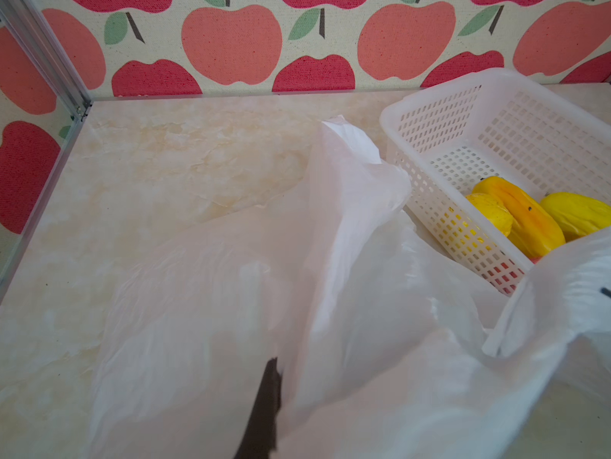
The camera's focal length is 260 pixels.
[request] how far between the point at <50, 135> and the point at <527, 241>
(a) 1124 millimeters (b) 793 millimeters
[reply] (b) 793 millimeters
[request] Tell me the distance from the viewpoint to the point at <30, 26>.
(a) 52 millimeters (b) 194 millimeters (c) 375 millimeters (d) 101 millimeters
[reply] (c) 375 millimeters
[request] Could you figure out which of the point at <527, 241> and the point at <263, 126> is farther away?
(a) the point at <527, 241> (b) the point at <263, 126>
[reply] (b) the point at <263, 126>
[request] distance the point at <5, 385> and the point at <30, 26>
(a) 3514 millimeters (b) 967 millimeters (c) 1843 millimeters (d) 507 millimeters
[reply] (d) 507 millimeters
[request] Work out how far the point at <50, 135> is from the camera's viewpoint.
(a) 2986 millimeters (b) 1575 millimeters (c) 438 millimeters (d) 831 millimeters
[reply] (c) 438 millimeters
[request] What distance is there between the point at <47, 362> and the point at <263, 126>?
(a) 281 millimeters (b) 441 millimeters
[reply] (b) 441 millimeters
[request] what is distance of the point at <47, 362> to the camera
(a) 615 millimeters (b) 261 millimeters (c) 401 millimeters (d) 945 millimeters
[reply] (b) 261 millimeters
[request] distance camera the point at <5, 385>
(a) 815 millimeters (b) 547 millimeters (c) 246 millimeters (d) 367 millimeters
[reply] (c) 246 millimeters
